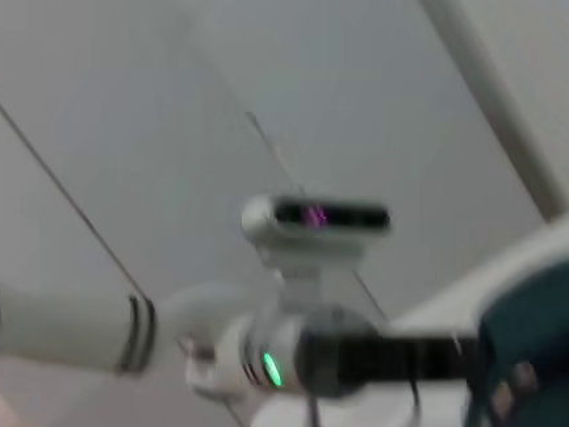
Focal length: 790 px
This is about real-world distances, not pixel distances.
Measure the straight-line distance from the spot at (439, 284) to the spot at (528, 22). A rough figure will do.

2 ft

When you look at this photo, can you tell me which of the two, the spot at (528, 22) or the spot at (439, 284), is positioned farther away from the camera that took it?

The spot at (439, 284)

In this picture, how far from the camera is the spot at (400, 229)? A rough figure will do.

5 ft

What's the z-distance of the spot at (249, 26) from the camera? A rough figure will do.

4 ft

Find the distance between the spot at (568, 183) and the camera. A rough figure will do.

4 ft

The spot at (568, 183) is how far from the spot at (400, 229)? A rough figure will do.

1 ft

